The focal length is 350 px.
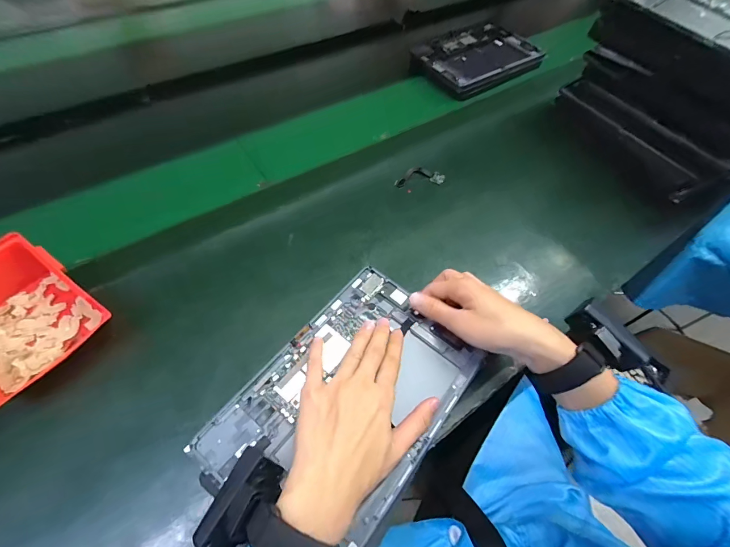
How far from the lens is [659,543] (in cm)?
31.5

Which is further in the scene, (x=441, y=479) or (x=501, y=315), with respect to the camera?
(x=441, y=479)

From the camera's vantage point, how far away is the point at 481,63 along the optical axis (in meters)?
0.708

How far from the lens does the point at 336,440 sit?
0.280 m

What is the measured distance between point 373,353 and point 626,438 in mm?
223

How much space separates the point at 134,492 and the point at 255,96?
729 millimetres

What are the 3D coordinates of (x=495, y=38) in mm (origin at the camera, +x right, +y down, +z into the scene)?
(289, -519, 784)

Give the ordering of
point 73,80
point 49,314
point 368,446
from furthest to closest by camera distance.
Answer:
point 73,80 > point 49,314 > point 368,446

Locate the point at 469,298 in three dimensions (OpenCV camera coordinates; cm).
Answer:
(10.7, 2.6, 36.6)

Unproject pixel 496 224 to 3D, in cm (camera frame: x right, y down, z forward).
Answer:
(18.8, -7.0, 50.9)

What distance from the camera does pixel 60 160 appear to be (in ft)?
2.131

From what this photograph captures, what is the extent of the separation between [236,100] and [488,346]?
0.702m

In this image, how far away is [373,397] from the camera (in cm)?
30.3

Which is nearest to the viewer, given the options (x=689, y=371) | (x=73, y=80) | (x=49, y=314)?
(x=49, y=314)

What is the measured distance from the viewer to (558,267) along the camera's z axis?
47.0cm

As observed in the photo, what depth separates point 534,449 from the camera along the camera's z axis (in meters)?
0.511

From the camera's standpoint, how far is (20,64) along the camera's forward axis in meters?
0.954

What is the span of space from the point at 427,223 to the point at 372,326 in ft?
0.649

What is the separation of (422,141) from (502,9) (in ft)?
3.908

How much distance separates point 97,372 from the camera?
374 millimetres

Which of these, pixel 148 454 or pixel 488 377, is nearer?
pixel 148 454

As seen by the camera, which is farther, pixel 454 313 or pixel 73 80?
pixel 73 80

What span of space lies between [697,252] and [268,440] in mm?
843
